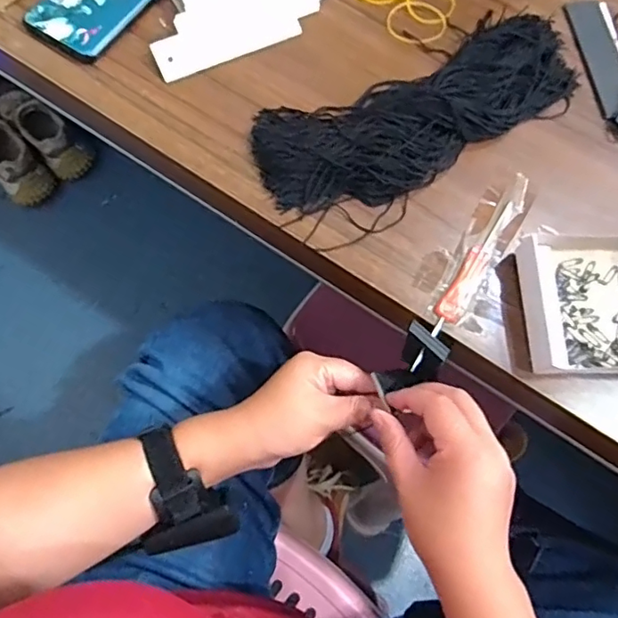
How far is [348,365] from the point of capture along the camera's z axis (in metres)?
0.42

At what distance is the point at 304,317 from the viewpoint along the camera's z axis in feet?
2.31

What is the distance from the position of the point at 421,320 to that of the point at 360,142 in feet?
0.46

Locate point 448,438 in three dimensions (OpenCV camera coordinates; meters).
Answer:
(0.086, 0.079, 0.347)

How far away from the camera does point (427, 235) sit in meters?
0.42

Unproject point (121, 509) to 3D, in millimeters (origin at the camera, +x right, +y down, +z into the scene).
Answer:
(-125, 133, 371)

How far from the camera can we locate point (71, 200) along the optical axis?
1223mm

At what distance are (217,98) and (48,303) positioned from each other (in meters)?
0.89

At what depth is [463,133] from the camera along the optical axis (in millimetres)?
435

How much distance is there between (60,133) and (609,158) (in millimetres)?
1072

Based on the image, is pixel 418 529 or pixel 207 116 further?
pixel 207 116

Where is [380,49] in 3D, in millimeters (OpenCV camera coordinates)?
(62, -226, 473)

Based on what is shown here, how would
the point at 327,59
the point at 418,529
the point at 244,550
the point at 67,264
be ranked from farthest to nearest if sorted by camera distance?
the point at 67,264 > the point at 244,550 > the point at 327,59 > the point at 418,529

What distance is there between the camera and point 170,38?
440 mm

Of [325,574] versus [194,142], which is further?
[325,574]

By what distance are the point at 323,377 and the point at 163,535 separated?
0.551 feet

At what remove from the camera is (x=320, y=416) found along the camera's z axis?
0.41m

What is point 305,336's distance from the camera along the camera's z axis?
69.8cm

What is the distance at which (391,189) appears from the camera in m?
0.42

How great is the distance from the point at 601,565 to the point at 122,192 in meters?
1.09

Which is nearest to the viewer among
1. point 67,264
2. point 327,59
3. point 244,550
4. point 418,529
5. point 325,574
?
point 418,529

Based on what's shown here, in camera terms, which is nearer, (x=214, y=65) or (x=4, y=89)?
(x=214, y=65)

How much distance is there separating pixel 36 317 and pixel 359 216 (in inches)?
38.38
